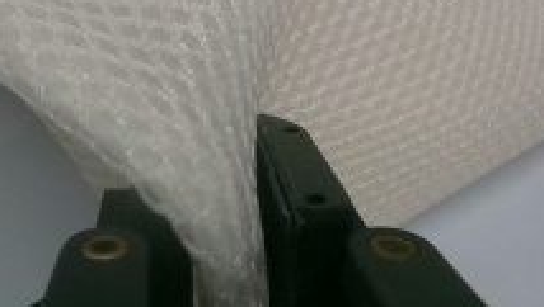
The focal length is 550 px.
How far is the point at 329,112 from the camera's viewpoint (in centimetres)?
15.0

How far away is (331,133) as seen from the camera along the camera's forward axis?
0.150 m

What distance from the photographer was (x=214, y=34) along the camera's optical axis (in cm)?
9.6

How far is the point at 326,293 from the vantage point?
78 millimetres

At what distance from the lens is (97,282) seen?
0.201 feet

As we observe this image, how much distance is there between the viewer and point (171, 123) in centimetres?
8.5

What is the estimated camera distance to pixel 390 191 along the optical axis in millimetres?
165

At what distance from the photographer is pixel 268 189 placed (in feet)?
0.279

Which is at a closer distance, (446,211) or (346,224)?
(346,224)

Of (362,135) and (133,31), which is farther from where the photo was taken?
(362,135)

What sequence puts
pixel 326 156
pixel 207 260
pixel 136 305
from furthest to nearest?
pixel 326 156 → pixel 207 260 → pixel 136 305

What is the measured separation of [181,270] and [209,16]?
0.148 feet

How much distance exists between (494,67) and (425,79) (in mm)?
29

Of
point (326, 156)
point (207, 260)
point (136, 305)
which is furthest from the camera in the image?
point (326, 156)

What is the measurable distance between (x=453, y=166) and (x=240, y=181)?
0.109 metres

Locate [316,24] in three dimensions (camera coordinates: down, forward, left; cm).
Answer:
(-3.4, 14.9, -1.1)

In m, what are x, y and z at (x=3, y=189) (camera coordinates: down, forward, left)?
(0.011, 0.157, 0.081)

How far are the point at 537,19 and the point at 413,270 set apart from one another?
6.30 inches

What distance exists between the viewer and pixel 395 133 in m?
0.165

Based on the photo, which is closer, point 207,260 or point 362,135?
point 207,260

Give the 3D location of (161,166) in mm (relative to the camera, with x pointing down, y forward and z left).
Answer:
(2, 81, 17)

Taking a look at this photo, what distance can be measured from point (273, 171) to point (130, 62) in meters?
0.029
